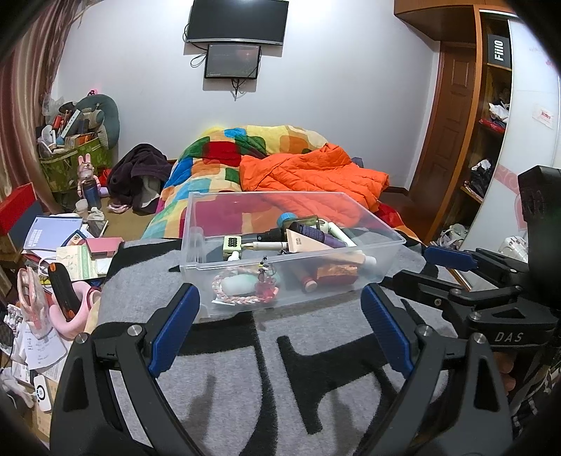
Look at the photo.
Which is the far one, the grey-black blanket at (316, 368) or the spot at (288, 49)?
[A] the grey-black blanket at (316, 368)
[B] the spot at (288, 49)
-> B
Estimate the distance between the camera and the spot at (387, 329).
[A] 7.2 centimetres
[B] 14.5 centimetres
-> A
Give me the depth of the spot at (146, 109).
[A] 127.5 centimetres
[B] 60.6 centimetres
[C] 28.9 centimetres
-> A
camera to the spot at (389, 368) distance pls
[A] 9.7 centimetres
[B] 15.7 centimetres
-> B
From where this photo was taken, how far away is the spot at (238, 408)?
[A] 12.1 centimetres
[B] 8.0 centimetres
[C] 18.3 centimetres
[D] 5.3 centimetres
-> A
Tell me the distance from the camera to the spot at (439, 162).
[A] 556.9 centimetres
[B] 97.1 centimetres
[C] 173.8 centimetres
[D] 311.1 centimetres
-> C
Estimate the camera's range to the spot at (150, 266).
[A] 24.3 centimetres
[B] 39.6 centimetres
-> A
